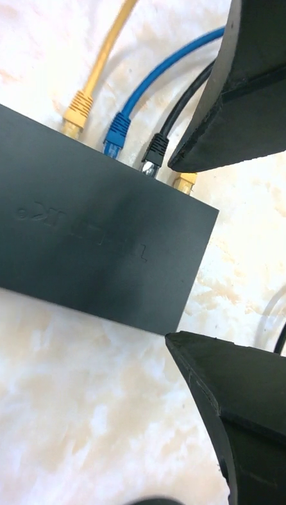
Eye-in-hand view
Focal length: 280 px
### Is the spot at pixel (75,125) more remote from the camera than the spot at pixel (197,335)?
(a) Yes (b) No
a

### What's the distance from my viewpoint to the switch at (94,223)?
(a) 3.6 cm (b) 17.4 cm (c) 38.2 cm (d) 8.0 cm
b

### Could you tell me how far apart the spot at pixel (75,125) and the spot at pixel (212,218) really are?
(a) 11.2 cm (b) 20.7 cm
a

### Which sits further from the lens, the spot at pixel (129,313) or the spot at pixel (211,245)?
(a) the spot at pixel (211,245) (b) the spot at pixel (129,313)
a

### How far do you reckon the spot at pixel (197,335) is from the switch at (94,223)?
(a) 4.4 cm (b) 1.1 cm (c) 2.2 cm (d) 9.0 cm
d

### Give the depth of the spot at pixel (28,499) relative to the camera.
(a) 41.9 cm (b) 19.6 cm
b

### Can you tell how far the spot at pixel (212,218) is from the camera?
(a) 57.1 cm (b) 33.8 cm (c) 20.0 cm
c

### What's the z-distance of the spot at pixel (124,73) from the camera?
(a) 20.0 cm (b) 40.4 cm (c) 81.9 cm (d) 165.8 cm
a

